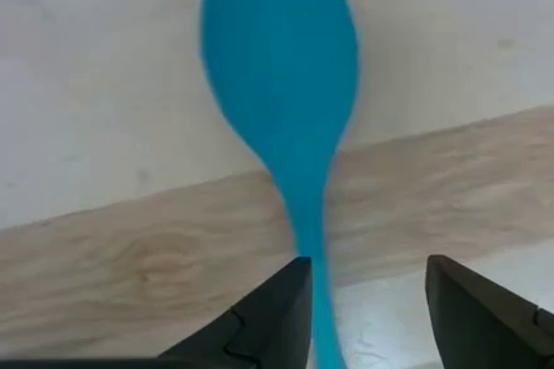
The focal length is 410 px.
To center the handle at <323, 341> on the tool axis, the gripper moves 1.5 centimeters to the left and 4.1 centimeters down.
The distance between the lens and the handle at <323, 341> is 14.8 centimeters.
